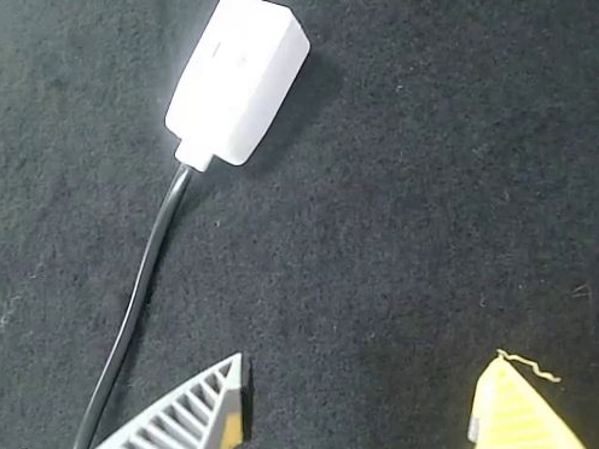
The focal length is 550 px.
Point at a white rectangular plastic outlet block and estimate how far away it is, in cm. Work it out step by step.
Position in the image: (246, 59)
Endpoints: (188, 61), (278, 107)
Span in the image = sqrt((278 - 188)^2 + (107 - 61)^2) = 101 px
True span ≈ 3.4 cm
Distance = focal length * true span / span in the image = 550 * 3.4 / 101 = 18.5 cm
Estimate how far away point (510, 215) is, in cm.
15.6
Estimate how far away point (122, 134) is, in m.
0.219
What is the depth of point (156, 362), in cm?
18.5
